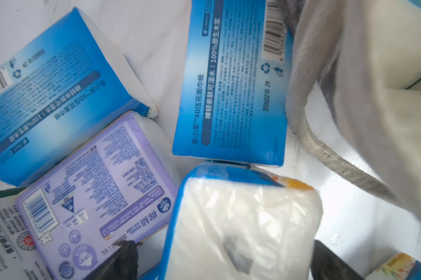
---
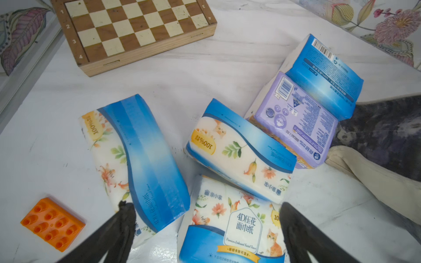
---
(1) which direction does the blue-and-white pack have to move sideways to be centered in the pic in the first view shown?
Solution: right
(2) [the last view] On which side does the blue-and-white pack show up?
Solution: right
